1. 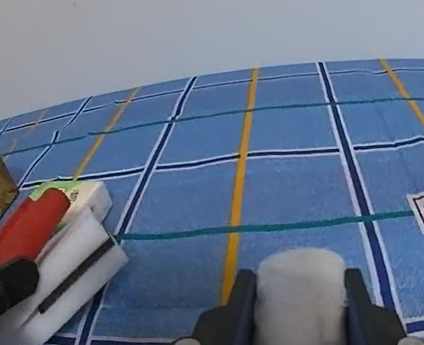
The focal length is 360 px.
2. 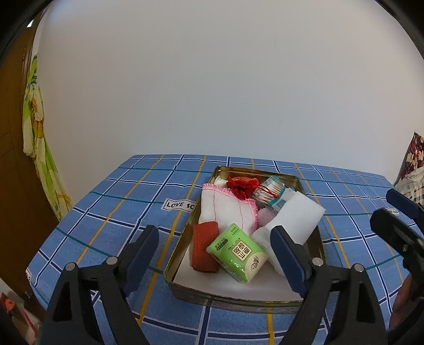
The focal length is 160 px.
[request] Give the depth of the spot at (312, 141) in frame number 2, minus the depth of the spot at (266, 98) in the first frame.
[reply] 0.145 meters
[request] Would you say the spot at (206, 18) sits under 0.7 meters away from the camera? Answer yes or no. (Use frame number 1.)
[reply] Yes
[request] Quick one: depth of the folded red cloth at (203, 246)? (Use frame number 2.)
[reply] 0.192 meters
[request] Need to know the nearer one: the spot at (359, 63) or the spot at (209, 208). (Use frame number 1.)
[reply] The spot at (209, 208)
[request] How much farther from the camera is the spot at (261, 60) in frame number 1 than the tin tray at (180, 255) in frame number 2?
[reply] 0.249 meters
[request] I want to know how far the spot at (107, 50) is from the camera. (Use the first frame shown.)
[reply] 0.443 meters
